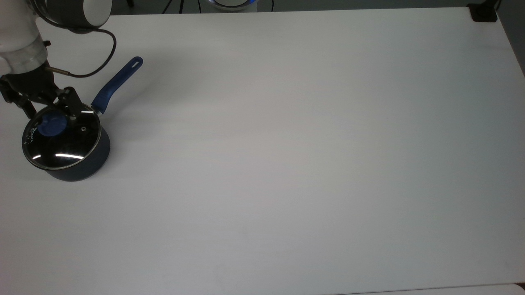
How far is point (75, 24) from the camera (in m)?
0.576
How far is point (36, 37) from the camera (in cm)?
60.4
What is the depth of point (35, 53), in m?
0.612
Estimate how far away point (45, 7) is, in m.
0.569
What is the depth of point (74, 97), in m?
0.713
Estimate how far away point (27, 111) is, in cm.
75.3
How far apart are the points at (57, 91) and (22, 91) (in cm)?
5.7
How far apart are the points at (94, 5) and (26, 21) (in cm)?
11.3
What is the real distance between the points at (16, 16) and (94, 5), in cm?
11.2
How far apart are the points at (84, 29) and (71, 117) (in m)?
0.225
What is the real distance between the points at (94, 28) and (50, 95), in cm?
18.4
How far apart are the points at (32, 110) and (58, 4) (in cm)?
30.9
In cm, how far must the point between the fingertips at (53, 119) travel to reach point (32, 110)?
4.5
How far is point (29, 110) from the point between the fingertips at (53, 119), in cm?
4.6
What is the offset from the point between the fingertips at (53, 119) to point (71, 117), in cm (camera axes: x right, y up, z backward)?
5.5, 0.2, 3.0
